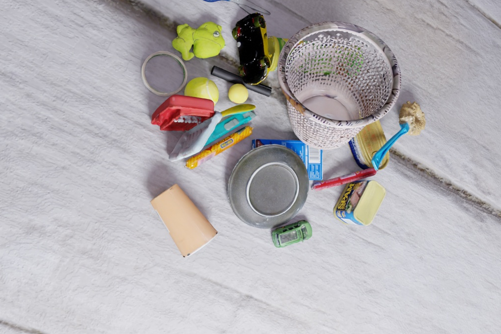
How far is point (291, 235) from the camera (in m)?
0.936
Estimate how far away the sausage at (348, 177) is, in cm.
99.9
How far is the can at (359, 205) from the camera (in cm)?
99.6
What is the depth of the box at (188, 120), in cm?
78.9
